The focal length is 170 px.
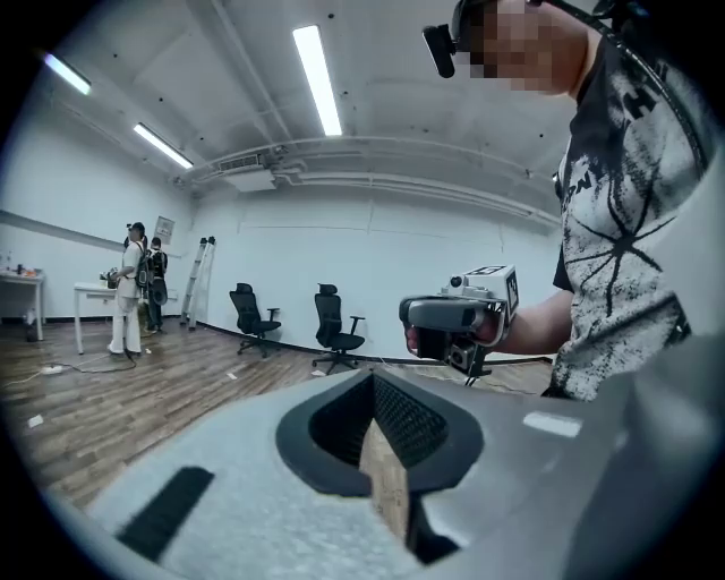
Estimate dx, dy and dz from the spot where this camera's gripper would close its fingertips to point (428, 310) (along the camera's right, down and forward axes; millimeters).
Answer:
(48, -30, 43)

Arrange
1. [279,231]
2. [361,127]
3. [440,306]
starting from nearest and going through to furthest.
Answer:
[440,306] < [361,127] < [279,231]

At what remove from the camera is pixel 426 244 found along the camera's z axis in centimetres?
268.8

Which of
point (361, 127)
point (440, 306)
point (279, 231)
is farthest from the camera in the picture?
point (279, 231)

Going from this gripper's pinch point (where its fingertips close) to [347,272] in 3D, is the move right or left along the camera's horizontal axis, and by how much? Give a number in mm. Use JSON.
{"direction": "left", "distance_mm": 347}

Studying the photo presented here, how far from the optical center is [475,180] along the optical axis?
2.582 m

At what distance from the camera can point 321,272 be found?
8.979 ft

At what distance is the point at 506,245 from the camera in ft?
8.574

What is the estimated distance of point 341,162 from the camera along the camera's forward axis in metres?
2.584

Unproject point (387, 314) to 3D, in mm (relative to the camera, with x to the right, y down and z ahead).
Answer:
(311, 443, 2654)

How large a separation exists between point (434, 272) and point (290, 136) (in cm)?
321.8

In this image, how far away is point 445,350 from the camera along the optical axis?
0.206 meters

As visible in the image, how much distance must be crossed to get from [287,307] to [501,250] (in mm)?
3932

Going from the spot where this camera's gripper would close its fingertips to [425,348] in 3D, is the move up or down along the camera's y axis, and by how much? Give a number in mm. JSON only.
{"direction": "down", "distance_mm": 27}

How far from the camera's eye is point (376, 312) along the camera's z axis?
266.4cm

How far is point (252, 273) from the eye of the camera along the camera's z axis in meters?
2.799

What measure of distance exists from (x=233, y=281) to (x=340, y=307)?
87.47 inches

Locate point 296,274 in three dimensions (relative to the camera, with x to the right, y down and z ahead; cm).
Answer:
(-122.0, -19.8, 275.5)

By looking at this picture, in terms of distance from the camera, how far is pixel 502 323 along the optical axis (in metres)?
0.170

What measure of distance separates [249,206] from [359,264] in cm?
262.0

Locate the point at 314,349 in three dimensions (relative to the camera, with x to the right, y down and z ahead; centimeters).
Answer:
(-90.1, 105.7, 268.1)

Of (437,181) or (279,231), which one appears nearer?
(437,181)

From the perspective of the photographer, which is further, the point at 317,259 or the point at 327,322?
the point at 317,259

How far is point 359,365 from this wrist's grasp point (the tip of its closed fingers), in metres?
2.541

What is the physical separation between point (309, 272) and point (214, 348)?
1966mm

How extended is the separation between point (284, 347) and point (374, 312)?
5.516 ft

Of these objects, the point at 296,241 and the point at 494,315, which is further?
the point at 296,241
